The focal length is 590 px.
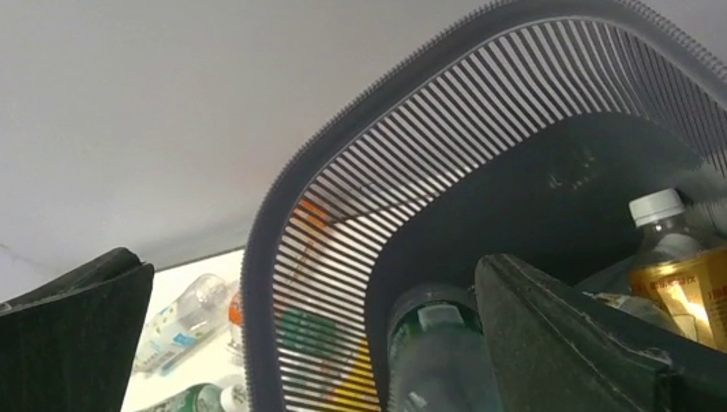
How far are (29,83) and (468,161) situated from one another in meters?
0.468

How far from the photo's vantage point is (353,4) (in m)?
0.464

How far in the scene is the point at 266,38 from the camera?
19.90 inches

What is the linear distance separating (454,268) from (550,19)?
186 mm

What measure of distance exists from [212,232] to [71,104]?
311 mm

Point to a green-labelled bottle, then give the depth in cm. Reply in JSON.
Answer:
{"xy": [437, 396], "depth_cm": 30.9}

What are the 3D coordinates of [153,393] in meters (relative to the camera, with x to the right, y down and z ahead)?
(-0.301, 0.268, 0.832)

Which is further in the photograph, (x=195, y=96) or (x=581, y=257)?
(x=195, y=96)

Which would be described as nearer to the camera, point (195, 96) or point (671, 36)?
point (671, 36)

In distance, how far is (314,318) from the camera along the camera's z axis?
35.2 cm

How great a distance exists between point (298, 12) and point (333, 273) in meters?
0.227

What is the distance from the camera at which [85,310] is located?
10.7 centimetres

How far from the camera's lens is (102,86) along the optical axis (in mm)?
575

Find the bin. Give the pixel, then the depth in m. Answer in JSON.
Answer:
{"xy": [594, 4], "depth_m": 0.271}

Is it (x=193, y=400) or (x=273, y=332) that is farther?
(x=193, y=400)

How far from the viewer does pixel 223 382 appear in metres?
0.752

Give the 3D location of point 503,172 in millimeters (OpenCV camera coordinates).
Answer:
(90, -22, 388)

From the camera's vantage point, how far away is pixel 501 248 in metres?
0.433

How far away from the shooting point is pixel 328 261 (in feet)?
1.228

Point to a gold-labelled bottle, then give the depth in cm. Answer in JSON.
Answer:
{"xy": [694, 289], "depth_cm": 36.7}
